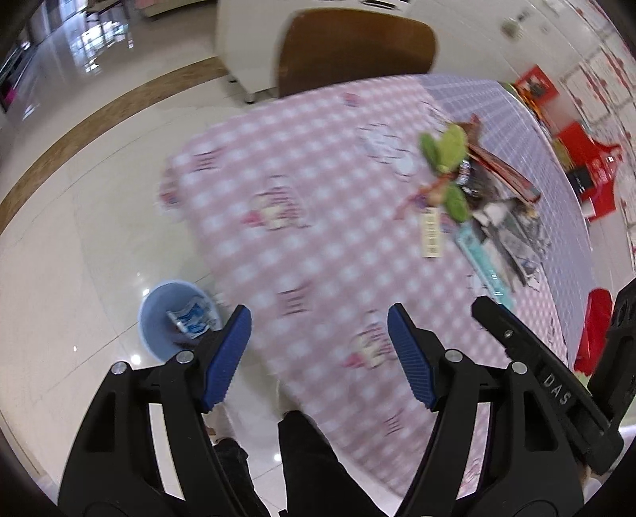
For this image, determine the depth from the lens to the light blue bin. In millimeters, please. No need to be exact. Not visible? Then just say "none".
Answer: 693 millimeters
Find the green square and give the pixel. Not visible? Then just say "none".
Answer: none
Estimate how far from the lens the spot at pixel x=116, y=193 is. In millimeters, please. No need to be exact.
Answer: 785 millimeters
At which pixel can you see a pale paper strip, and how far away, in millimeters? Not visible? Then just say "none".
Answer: x=431, y=235, 250 millimeters
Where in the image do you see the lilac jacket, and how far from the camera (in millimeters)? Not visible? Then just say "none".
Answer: none
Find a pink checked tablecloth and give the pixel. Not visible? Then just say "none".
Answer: x=302, y=191
